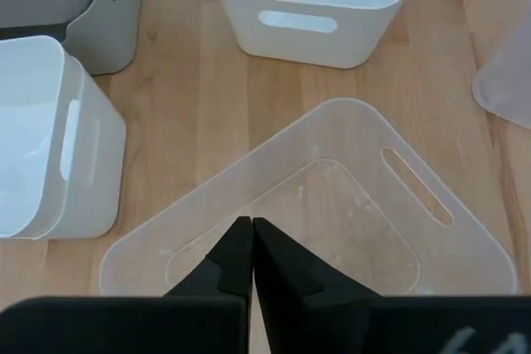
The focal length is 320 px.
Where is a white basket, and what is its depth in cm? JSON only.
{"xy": [322, 32], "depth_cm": 23.9}
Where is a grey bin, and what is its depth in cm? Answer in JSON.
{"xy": [92, 25], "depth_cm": 26.1}
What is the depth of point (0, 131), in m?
0.322
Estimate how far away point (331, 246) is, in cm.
24.8
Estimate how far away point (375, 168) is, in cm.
25.6
